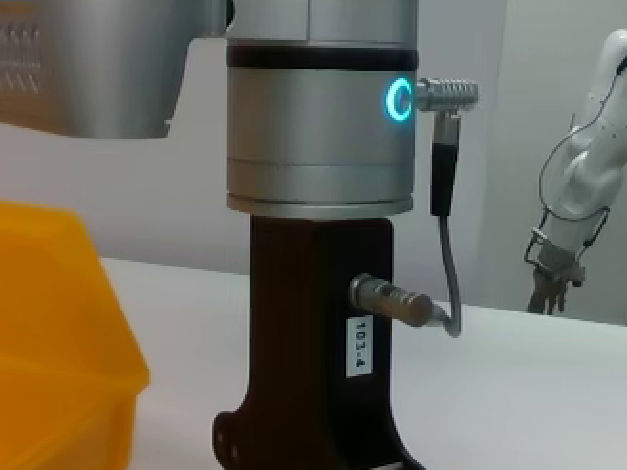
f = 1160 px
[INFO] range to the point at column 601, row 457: 57.3 cm
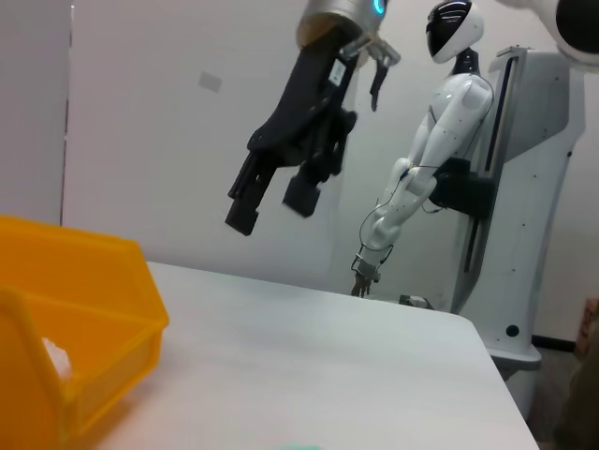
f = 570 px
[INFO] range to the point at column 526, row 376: 211.7 cm
